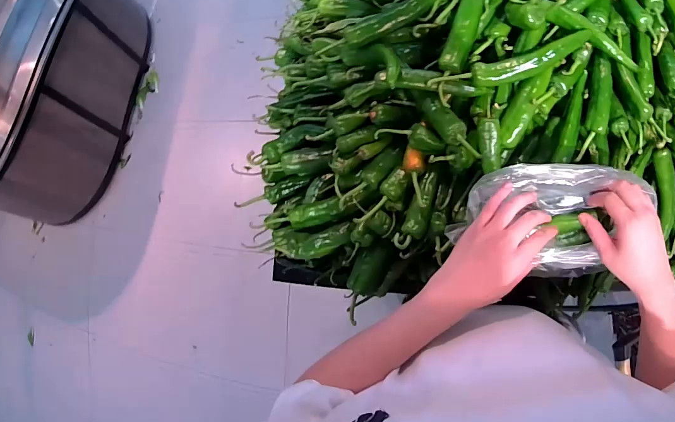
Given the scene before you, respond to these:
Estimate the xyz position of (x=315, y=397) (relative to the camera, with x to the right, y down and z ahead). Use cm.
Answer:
(-2.8, 20.5, 39.0)

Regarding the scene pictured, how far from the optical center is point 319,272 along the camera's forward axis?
25.61 inches

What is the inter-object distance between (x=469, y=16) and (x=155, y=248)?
168.6 cm

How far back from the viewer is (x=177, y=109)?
1.906 meters

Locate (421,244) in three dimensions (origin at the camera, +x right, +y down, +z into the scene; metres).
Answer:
(0.121, 0.050, 0.557)

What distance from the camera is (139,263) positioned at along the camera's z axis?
5.579ft

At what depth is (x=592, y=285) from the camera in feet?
1.606

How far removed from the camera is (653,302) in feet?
1.027

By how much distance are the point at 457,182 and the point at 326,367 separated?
297 millimetres

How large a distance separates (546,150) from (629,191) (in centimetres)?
16.8

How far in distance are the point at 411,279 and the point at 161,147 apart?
65.01 inches

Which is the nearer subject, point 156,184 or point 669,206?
point 669,206

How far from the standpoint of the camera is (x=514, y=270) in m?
0.368

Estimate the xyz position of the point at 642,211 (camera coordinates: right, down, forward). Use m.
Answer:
(0.324, 0.013, 0.324)

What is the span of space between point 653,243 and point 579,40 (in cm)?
26.2

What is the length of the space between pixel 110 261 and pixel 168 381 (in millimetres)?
659

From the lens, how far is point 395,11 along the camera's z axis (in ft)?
1.497

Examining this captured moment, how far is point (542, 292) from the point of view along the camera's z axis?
20.29 inches

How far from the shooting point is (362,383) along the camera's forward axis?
40.4 cm
